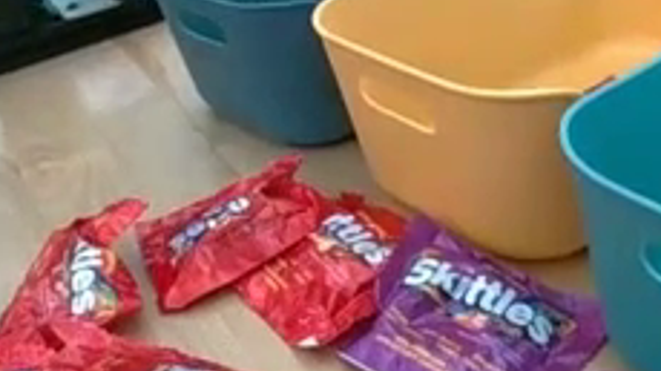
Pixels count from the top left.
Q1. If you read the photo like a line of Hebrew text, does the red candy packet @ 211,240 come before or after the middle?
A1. after

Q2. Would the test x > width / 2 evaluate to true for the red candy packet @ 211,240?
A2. no

